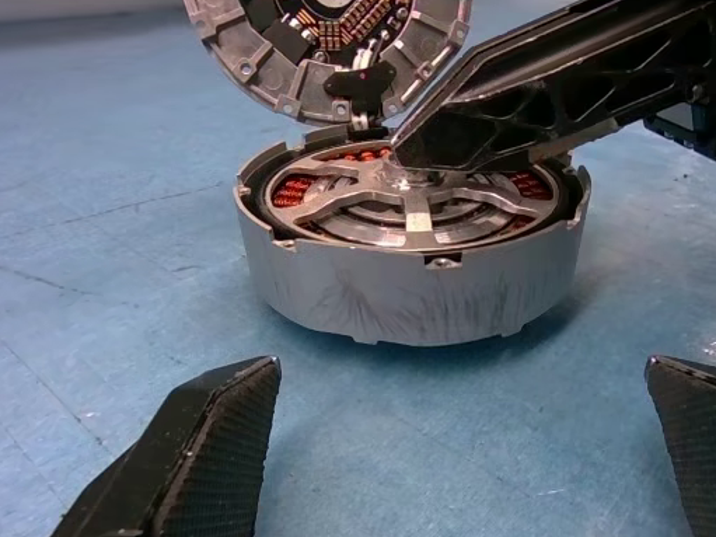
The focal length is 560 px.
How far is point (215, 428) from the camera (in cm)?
7.5
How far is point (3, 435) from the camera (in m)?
0.116
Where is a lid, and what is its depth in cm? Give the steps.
Position in the image: (325, 56)
Endpoints: (217, 59), (447, 59)
Span in the image = 447 - 217 = 230 px
True span ~ 7.4 cm
Depth = focal length * true span / span in the image = 560 * 7.4 / 230 = 18.0 cm
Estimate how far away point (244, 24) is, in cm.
17.3
